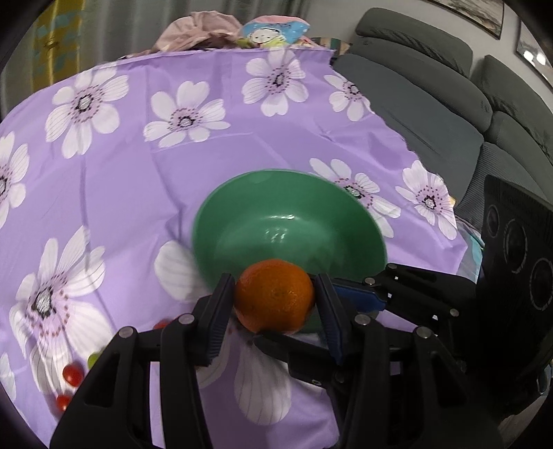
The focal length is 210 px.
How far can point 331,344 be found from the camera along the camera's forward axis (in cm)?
7.6

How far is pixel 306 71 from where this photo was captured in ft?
1.85

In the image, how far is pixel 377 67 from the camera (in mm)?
596

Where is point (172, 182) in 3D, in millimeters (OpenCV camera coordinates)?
(-176, -73, 322)

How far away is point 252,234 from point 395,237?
0.896 ft

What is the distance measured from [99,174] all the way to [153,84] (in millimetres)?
277

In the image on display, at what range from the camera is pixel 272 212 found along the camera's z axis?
0.30m

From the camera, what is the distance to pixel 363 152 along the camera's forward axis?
579 mm

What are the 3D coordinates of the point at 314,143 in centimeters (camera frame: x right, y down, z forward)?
(10.4, -23.0, 55.9)

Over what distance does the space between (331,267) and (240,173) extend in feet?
0.77

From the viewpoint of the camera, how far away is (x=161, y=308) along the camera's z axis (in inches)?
7.63

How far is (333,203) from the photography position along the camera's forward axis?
282 millimetres

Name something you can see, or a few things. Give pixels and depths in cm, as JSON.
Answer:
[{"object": "grey sofa", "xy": [431, 114], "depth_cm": 51.0}, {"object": "green bowl", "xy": [241, 204], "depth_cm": 27.0}, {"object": "purple flowered tablecloth", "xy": [138, 180], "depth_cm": 31.3}]

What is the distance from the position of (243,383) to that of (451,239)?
0.55 meters

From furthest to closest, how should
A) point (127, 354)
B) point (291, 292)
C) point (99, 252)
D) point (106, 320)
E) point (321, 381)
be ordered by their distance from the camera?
1. point (99, 252)
2. point (106, 320)
3. point (291, 292)
4. point (321, 381)
5. point (127, 354)

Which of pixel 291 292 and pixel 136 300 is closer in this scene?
pixel 291 292

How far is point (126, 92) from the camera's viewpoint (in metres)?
0.34

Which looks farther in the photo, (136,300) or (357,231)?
(357,231)
